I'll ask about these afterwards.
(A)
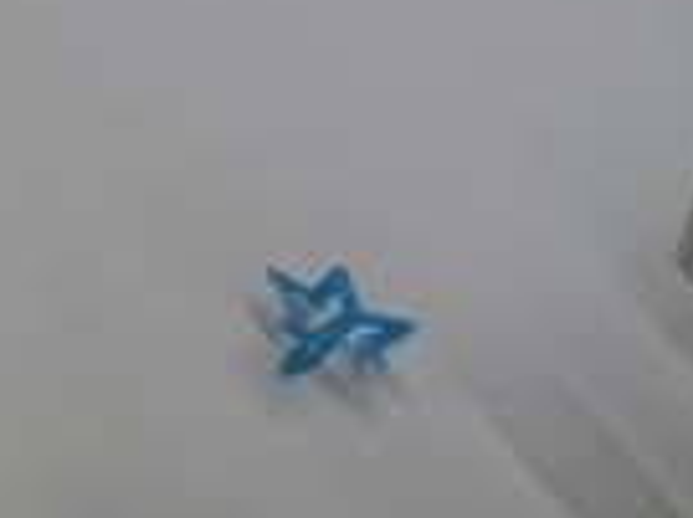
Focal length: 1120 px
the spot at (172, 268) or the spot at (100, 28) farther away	The spot at (100, 28)
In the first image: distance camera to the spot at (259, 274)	23.1 cm
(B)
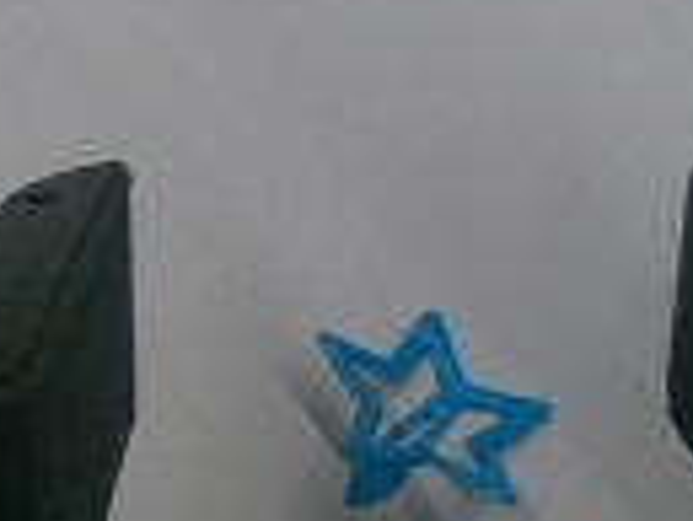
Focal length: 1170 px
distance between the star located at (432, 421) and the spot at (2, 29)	9.3 cm
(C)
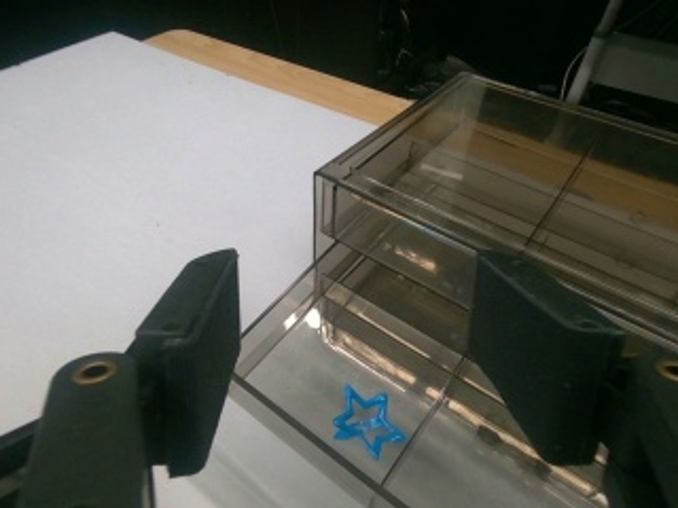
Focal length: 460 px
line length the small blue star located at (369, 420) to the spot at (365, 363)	3.3 cm
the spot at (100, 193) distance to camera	33.4 cm
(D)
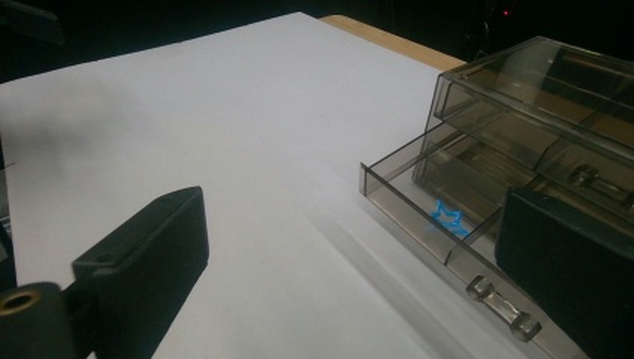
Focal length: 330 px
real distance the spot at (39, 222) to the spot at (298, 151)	22.6 cm
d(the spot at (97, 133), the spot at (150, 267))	36.6 cm
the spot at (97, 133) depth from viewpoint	35.6 cm
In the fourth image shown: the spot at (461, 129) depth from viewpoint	22.8 cm
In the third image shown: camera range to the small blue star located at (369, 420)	21.8 cm
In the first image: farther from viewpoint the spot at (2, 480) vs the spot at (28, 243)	The spot at (28, 243)
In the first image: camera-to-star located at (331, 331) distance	22.1 cm
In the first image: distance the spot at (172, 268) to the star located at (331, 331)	3.6 cm
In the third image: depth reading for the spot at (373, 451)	21.0 cm
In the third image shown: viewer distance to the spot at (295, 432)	16.6 cm
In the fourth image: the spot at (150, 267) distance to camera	6.3 cm
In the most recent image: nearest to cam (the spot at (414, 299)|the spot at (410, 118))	The spot at (414, 299)
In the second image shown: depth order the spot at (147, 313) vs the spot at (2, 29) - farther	The spot at (2, 29)
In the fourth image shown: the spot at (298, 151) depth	32.6 cm
